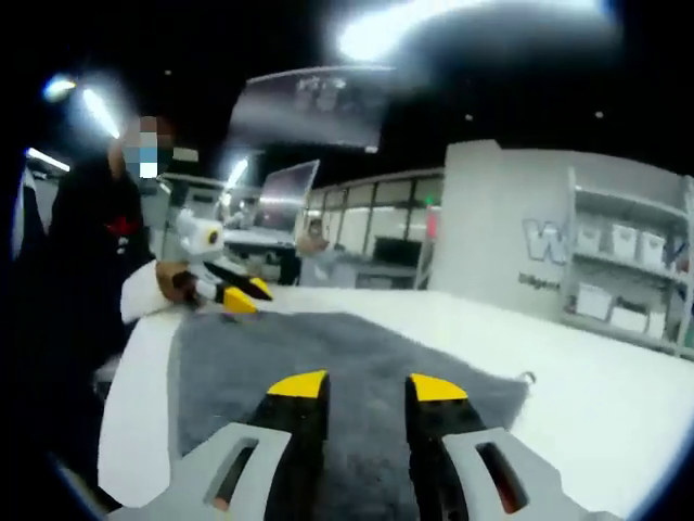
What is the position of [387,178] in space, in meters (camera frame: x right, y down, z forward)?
(0.529, -1.883, 4.453)

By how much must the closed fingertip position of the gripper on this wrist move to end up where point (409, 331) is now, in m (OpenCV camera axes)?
(0.086, 0.070, 0.326)

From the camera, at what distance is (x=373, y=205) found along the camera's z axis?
4675 mm

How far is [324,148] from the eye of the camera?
62.3 centimetres

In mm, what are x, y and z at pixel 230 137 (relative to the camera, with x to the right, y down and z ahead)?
(-501, -507, 665)

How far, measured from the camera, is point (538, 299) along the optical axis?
195.9cm

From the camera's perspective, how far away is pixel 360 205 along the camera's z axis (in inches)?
195.62

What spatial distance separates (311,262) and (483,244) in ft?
6.790

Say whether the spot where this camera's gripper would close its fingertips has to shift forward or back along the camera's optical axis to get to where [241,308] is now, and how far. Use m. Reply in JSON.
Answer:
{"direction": "forward", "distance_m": 0.158}

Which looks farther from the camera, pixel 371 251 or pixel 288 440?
pixel 371 251

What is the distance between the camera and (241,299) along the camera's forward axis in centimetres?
28.5

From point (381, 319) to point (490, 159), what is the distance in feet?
9.351

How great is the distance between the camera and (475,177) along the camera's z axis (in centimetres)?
248.3

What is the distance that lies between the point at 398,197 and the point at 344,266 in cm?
240.8

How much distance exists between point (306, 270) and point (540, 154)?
3.320 meters

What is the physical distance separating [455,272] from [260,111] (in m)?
2.616

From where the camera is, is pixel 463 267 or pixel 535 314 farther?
pixel 463 267

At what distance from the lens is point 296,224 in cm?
60.1

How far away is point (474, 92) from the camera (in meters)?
1.718

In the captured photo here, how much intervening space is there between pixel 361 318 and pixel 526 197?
2.700 metres

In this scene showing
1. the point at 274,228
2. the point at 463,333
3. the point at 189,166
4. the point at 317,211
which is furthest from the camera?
the point at 317,211

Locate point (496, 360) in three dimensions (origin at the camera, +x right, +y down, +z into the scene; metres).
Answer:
(0.237, 0.160, 0.335)

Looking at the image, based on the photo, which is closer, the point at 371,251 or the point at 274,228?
the point at 274,228

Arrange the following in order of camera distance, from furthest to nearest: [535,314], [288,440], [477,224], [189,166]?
[189,166]
[477,224]
[535,314]
[288,440]

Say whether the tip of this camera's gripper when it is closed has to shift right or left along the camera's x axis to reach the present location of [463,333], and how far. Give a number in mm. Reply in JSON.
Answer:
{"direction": "right", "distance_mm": 220}

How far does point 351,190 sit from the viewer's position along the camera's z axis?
205.25 inches

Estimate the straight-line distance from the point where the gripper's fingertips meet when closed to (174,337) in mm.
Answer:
273
